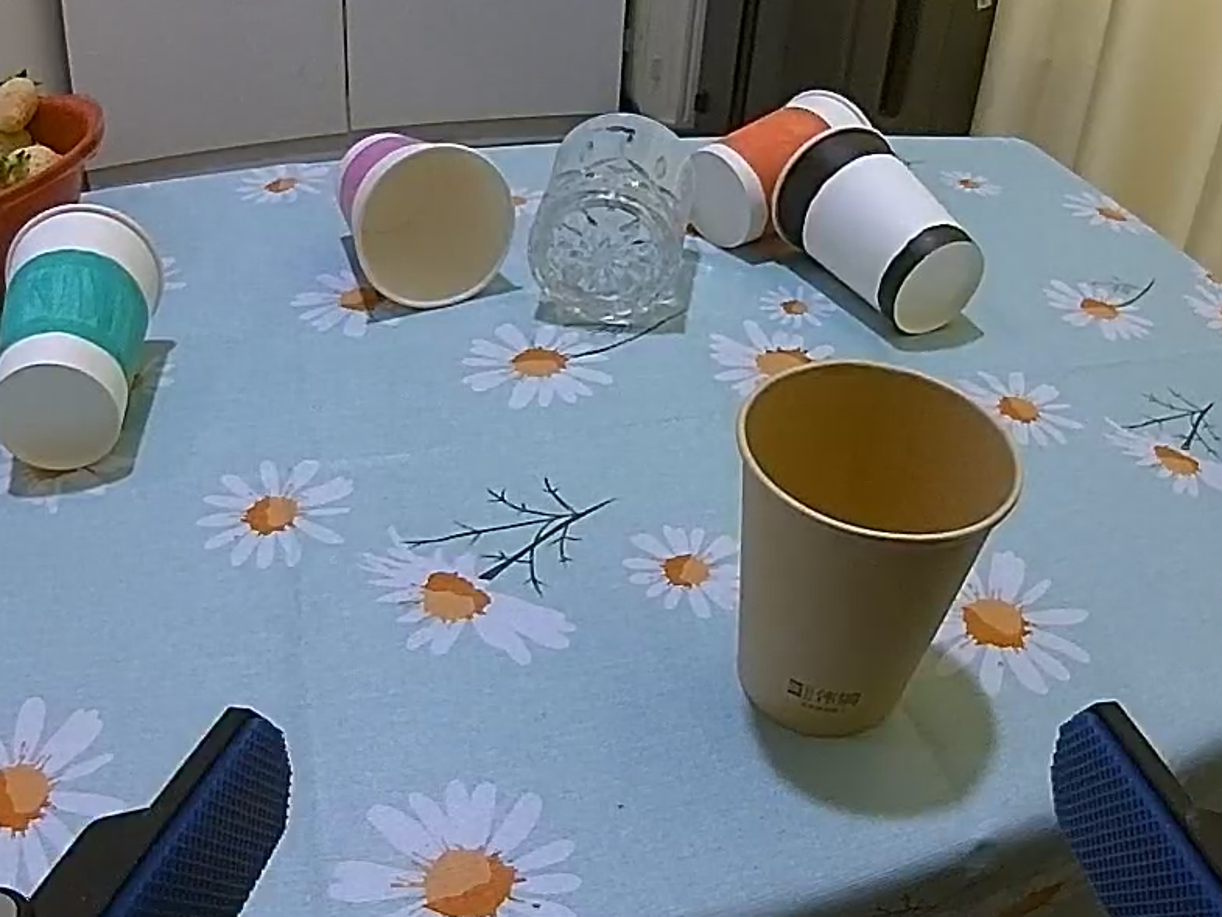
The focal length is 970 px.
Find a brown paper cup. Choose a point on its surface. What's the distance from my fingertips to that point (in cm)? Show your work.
Where the fingertips would meet: at (676, 702), depth ≈ 13.1 cm
Brown paper cup: at (864, 547), depth ≈ 20.6 cm
Ahead = object depth − fingertip depth = 20.6 − 13.1 = 7.5 cm
Right of the fingertips ≈ 4.1 cm
Down from the fingertips ≈ -1.4 cm
Total distance = √(ahead² + right² + down²) = √(7.5² + 4.1² + (-1.4)²) = 8.7 cm
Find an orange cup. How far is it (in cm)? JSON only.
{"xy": [758, 170], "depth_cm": 46.6}
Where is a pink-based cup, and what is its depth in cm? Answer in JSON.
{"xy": [425, 218], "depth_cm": 40.4}
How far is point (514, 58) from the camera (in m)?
1.612
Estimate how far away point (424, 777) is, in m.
0.241
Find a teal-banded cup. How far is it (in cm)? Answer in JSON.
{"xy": [69, 343], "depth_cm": 29.4}
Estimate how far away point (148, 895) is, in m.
0.072
